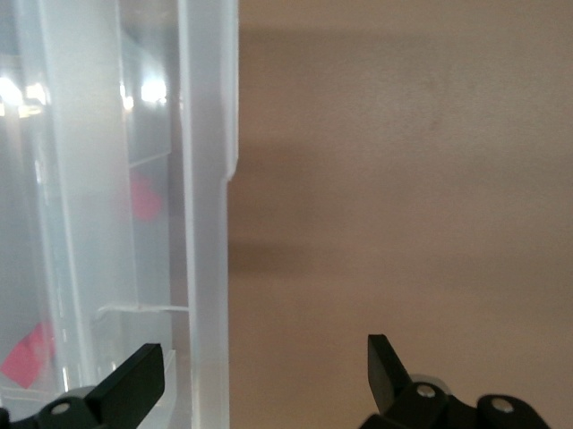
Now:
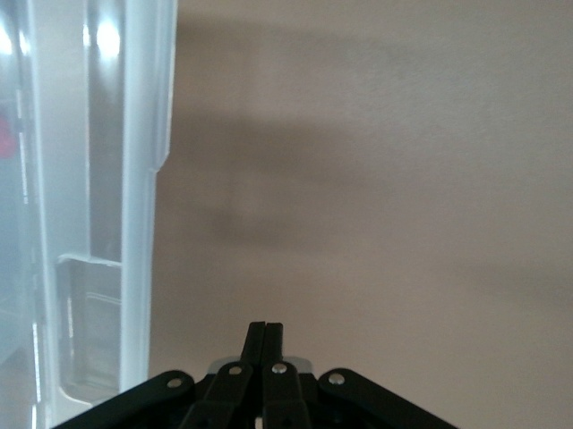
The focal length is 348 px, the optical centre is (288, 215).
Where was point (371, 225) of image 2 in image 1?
[560, 250]
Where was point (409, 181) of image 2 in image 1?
out of view
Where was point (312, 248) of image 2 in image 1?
[494, 282]
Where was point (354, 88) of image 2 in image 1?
[544, 106]
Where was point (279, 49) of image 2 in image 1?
[462, 73]
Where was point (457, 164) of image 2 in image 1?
out of view
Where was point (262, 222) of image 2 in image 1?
[440, 260]
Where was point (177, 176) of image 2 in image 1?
[342, 221]
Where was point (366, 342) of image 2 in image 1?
[554, 377]
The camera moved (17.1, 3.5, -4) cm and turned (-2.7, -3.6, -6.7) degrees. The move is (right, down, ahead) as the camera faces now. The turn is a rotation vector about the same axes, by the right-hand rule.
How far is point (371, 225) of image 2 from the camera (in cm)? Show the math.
Match in image 1: (560, 250)
Lens distortion: small
With the camera's turn undone = (560, 250) rotated by (2.7, 3.6, 6.7) degrees = (590, 269)
Parallax in x = 590 - 371 = 219 px
Pixels from centre = 590 - 288 = 302 px
Depth = (focal length * move right - pixels from centre * move ahead) / parallax = (348 * 17.1 - 302 * (-4)) / 219 = (5950.8 - (-1208)) / 219 = 7158.8 / 219 = 32.7 cm
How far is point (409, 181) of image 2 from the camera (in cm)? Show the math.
Match in image 1: out of view, so can't triangulate
Depth: about 30.7 cm
